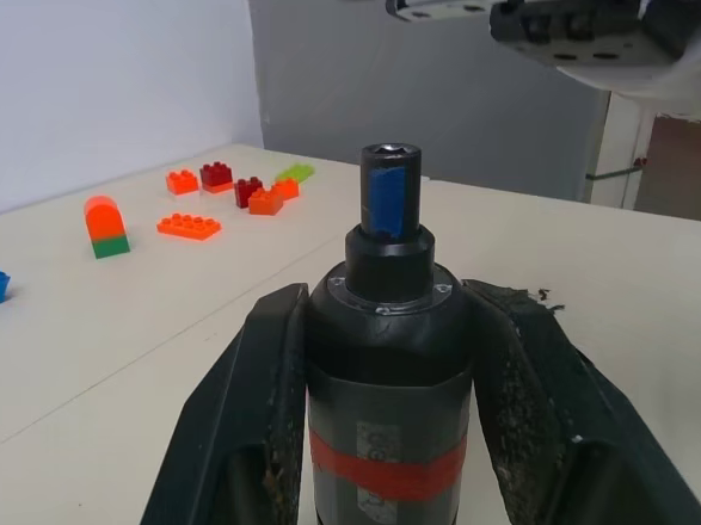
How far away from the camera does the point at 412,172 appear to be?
0.08 m

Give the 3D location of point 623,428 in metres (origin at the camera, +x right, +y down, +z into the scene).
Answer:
(0.036, 0.022, 0.062)

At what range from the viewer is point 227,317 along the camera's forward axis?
347 mm

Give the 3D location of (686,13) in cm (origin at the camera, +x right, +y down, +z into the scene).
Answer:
(7.5, -5.6, 10.4)

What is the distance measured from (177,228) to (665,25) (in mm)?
457

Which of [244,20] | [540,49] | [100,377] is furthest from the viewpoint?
[244,20]

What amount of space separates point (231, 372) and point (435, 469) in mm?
46

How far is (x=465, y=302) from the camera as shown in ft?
0.29

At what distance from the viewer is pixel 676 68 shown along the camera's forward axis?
0.12m

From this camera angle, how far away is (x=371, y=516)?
0.09 m

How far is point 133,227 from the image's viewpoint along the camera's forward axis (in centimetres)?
51.5

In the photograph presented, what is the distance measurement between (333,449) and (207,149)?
2.560 feet

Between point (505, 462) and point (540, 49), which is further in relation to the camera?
point (540, 49)

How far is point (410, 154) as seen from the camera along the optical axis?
0.08 metres

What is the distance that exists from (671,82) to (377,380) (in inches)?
4.43

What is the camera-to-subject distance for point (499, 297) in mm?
83

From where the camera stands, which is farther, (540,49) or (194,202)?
(194,202)

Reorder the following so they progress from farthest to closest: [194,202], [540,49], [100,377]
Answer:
[194,202]
[100,377]
[540,49]

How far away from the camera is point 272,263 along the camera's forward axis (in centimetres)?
42.3

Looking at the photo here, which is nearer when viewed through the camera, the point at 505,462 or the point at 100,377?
the point at 505,462

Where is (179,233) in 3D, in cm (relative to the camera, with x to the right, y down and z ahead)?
(-17.6, -3.0, 48.4)

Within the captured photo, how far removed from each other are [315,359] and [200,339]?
0.26m

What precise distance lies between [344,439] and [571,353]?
0.143 feet
